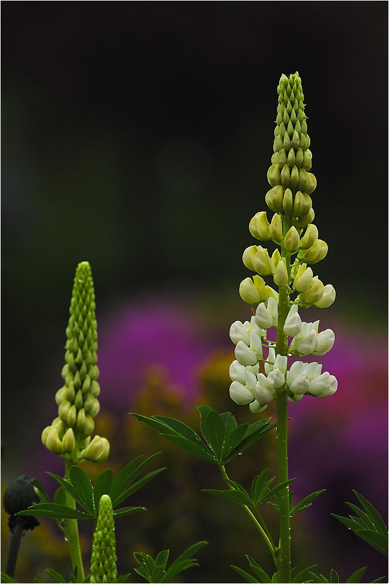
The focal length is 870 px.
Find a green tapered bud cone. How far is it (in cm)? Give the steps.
Position in the image: (104, 544)
Endpoints: (102, 581), (105, 495)
Span in pixels = sqrt((105 - 102)^2 + (581 - 495)^2) = 86 px
Physical span ≈ 4.6 cm
Distance from the camera = focal length * physical span / span in pixels = 870 * 4.6 / 86 = 46.5 cm
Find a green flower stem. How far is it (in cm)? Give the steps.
Position in the image: (281, 430)
Endpoints: (284, 224), (284, 580)
Span in pixels = 580 - 224 = 356 px
Physical span ≈ 21.2 cm
Distance from the camera = focal length * physical span / span in pixels = 870 * 21.2 / 356 = 51.8 cm
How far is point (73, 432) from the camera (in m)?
0.608
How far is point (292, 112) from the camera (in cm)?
54.0
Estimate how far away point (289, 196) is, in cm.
53.7
